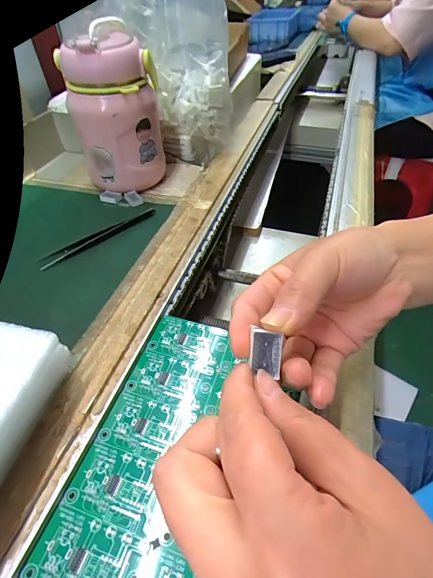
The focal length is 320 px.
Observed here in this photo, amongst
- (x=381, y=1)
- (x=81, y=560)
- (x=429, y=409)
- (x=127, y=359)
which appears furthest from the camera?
(x=381, y=1)

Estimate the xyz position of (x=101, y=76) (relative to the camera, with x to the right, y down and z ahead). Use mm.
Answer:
(-115, -213, 320)

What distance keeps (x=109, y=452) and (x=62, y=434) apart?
0.032 metres

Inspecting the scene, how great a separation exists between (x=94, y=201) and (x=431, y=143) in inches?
45.57

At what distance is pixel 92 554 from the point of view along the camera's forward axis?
0.567ft

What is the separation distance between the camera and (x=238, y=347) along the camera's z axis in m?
0.152

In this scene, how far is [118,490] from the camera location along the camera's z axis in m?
0.193

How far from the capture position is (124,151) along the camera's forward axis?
365mm

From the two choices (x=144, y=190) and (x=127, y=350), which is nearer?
(x=127, y=350)

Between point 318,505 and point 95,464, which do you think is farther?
point 95,464

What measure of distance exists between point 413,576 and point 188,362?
18.2 centimetres

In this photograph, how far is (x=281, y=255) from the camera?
0.503 meters

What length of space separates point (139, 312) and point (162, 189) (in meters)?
0.206

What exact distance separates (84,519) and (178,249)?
0.229 meters

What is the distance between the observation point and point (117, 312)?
0.895 ft

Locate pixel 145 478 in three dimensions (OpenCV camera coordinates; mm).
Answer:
(-44, 117, 197)

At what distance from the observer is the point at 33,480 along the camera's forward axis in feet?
0.613

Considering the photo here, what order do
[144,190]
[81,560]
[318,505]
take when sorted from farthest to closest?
1. [144,190]
2. [81,560]
3. [318,505]

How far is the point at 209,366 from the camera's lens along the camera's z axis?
0.247 metres

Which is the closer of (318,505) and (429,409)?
(318,505)

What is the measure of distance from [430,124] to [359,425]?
4.073 ft

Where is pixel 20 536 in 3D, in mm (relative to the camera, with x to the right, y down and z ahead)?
(-107, 135, 174)

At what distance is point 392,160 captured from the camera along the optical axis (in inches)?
45.80
